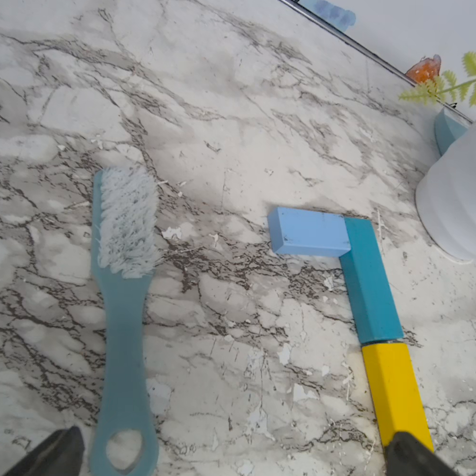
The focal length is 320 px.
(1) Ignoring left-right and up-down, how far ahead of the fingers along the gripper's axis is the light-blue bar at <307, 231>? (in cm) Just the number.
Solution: 15.4
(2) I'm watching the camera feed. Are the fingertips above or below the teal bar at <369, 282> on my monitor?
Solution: below
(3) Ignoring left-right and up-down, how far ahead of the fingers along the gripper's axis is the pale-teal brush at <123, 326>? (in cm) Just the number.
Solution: 7.6
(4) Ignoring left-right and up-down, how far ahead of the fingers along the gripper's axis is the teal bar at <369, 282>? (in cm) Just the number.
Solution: 14.3
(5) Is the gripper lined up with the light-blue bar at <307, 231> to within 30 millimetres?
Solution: no
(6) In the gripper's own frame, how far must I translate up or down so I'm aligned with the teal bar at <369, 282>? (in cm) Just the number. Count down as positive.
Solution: +3.2
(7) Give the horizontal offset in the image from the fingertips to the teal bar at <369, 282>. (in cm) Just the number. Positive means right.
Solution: +10.4
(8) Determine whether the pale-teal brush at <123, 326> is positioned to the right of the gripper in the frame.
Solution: no
